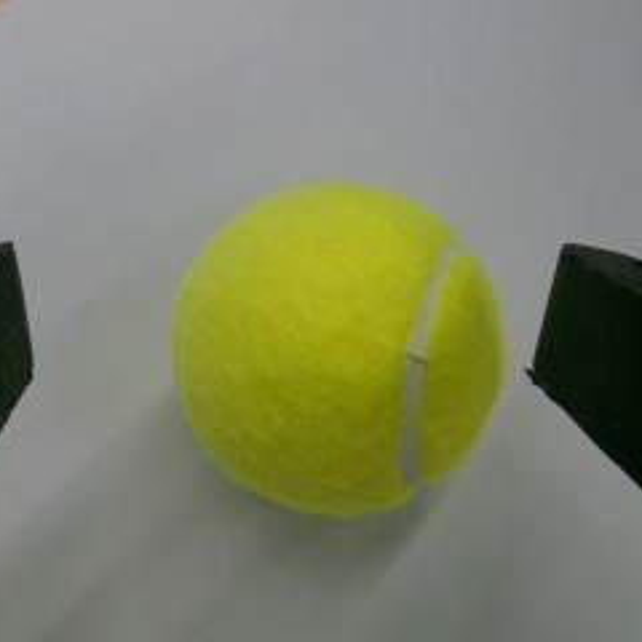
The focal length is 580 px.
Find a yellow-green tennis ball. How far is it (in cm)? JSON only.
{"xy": [338, 327], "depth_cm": 9.0}
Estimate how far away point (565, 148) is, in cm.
19.3
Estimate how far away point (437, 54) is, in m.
0.210
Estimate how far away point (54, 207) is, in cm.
17.3
